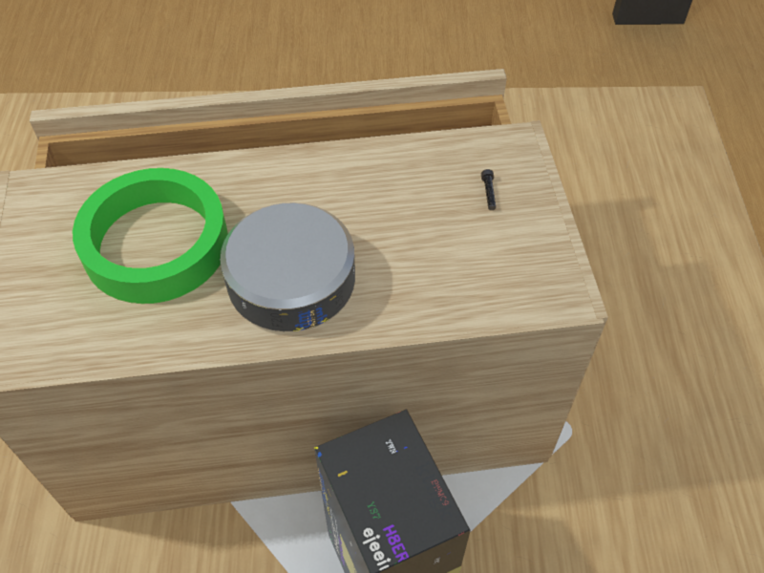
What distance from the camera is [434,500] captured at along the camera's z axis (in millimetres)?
514

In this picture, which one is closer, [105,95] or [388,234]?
[388,234]

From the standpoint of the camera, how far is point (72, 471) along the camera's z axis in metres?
0.605

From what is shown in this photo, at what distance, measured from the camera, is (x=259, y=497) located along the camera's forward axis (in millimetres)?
692

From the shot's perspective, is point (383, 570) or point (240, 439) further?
point (240, 439)

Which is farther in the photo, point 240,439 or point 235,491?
point 235,491

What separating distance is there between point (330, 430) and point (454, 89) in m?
0.296

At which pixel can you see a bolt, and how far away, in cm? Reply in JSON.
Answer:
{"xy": [489, 188], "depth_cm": 58.9}

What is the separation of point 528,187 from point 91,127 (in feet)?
1.156

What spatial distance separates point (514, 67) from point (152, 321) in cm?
208.1

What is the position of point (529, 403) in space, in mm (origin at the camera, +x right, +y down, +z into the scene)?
(110, 87, 614)

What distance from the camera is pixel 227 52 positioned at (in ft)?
8.104

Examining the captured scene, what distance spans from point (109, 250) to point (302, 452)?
207mm

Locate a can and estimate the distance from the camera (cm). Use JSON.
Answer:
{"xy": [288, 266], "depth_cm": 51.4}

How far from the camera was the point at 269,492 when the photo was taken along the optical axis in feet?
2.251

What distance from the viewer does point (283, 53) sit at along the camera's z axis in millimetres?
2467

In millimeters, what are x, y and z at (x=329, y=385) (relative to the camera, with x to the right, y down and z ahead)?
(-35, 66, 551)

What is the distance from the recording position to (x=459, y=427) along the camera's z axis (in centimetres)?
63.2

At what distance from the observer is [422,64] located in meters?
2.437
